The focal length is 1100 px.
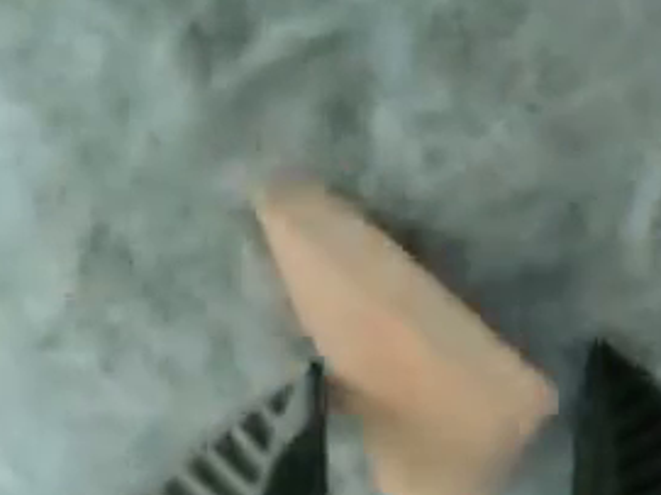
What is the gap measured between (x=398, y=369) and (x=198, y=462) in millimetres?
22

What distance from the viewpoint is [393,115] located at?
0.113m

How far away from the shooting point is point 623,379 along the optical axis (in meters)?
0.113

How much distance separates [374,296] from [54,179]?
0.037 m

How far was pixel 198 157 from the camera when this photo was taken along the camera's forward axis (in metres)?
0.118

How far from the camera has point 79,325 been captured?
127 millimetres

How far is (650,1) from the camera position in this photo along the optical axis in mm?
106

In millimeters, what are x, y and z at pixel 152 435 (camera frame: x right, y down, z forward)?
(-21, 22, 130)

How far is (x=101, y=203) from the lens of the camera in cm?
12.1

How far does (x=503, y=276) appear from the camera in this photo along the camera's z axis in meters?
0.118

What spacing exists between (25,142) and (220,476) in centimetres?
4.2

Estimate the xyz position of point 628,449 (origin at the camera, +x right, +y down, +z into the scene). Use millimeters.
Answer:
(29, 20, 104)

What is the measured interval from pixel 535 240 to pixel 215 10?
0.040 m

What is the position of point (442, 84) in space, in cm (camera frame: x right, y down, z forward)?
(1.1, -1.7, 11.1)

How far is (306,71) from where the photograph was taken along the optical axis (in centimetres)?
11.3

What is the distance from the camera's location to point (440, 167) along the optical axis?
0.114 m
